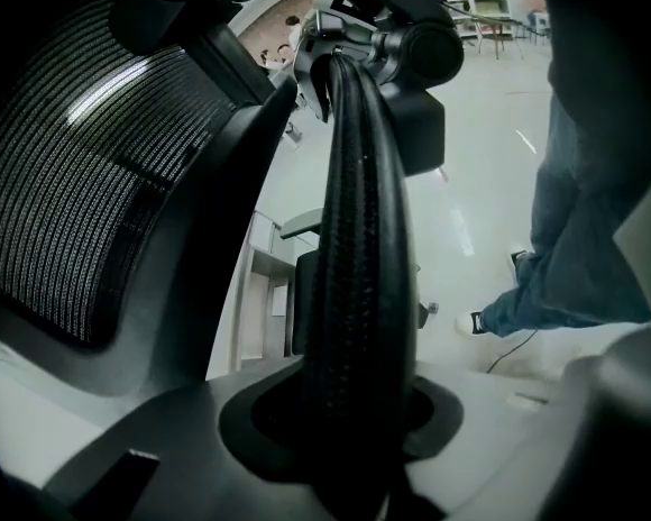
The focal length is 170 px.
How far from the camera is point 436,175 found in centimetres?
109.6

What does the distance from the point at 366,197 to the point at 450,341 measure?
1035mm

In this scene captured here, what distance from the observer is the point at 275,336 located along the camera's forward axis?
1.022 metres

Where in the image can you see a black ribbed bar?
(359, 263)

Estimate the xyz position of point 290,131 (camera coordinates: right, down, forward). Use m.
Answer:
(-0.605, -2.154, 2.463)

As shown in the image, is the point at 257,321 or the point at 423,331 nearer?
the point at 423,331

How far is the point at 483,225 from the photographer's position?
31.80 inches

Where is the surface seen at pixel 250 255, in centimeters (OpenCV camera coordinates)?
(-38.3, -2.8, 83.8)

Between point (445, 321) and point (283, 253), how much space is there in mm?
1022

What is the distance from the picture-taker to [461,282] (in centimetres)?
79.7

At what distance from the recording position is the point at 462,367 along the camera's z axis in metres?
0.633

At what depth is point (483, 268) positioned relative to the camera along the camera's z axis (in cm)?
74.5

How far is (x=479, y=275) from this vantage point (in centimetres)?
74.7

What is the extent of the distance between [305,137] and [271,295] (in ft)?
8.923

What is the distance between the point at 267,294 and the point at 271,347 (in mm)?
370

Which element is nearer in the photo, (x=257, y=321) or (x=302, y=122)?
(x=257, y=321)

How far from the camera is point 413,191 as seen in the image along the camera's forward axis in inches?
45.72

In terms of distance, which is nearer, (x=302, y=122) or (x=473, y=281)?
(x=473, y=281)
